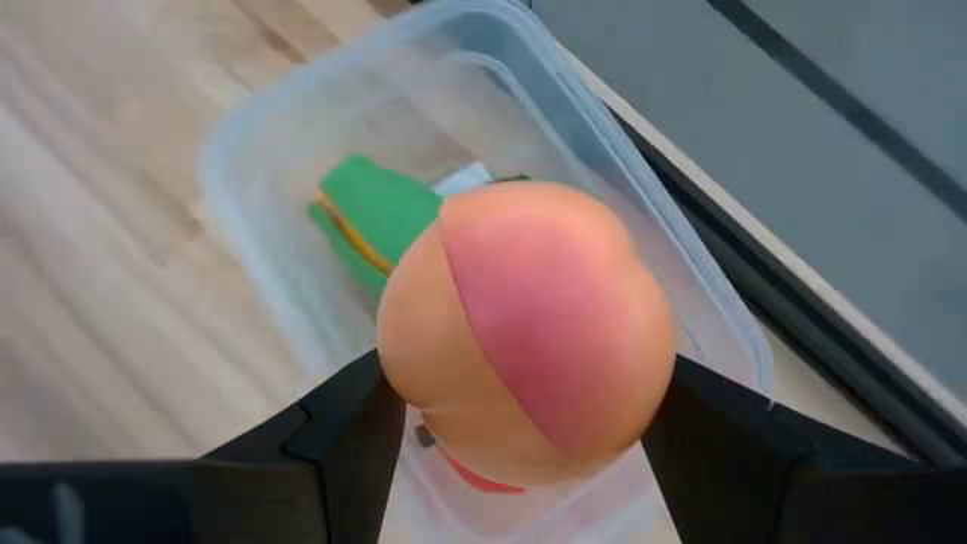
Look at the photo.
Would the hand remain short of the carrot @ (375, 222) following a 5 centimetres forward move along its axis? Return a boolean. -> true
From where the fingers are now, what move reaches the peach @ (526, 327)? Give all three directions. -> 0.3 centimetres left, 2.2 centimetres up and 2.8 centimetres back
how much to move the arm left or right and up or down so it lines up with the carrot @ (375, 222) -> 5.1 centimetres left and 0.8 centimetres up
